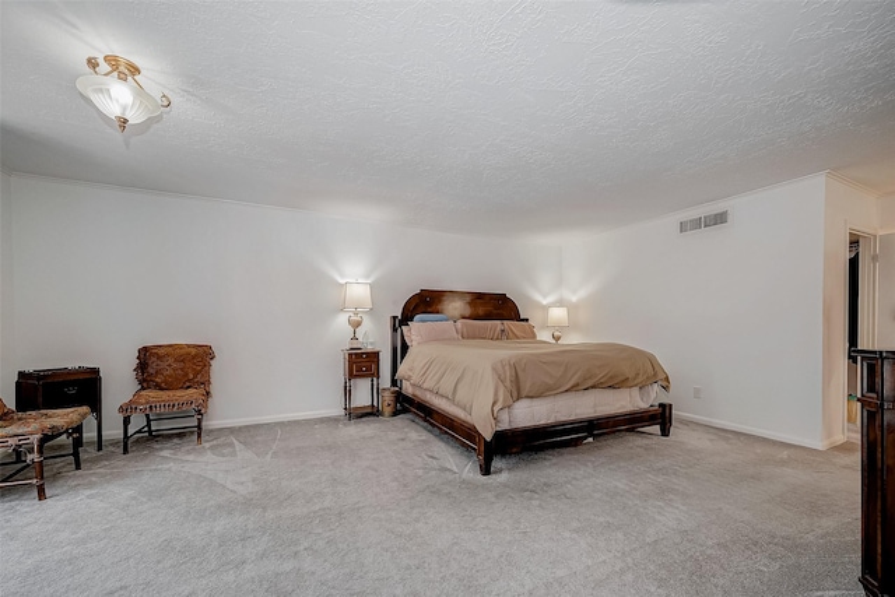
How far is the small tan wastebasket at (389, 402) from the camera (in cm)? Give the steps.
Endpoints: (389, 387), (389, 417)
True size: about 37.6 cm
Apparent size = 417 - 387 = 30 px
Focal length: about 390 px
Depth = focal length * true size / apparent size = 390 * 37.6 / 30 = 488.8 cm
